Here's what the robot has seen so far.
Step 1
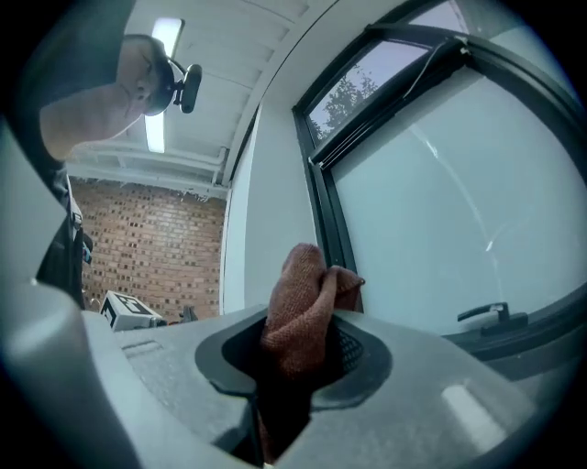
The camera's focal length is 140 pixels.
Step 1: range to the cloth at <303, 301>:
3 inches
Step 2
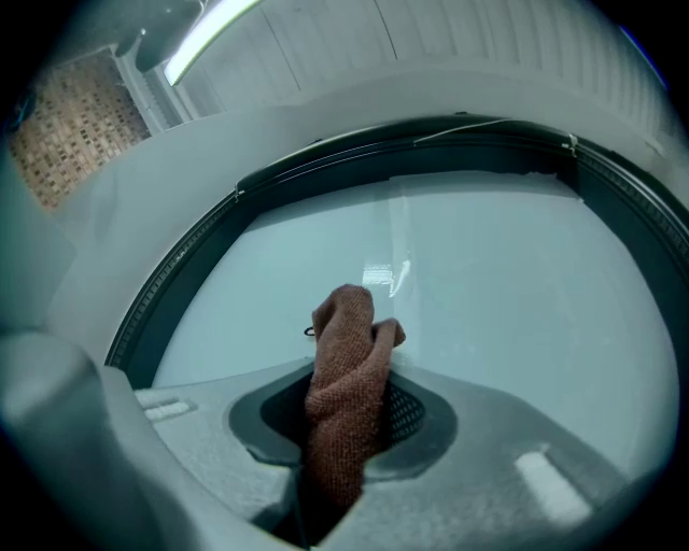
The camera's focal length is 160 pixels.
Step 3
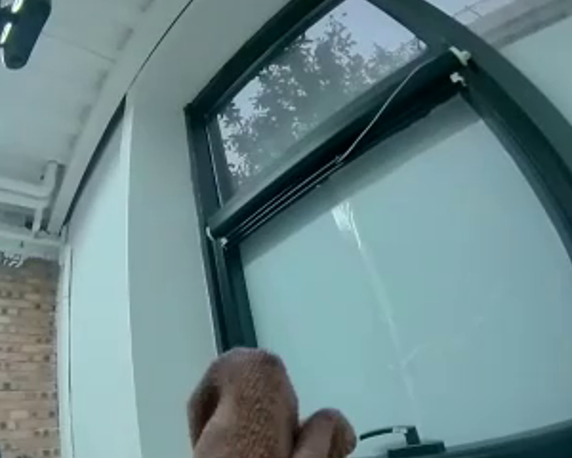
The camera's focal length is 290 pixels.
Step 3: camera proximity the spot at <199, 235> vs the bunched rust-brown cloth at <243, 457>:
The bunched rust-brown cloth at <243, 457>
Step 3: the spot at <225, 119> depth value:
56 inches
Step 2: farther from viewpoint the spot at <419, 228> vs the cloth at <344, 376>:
The spot at <419, 228>
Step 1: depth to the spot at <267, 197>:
20 inches
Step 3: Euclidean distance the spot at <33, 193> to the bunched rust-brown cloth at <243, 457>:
87 inches
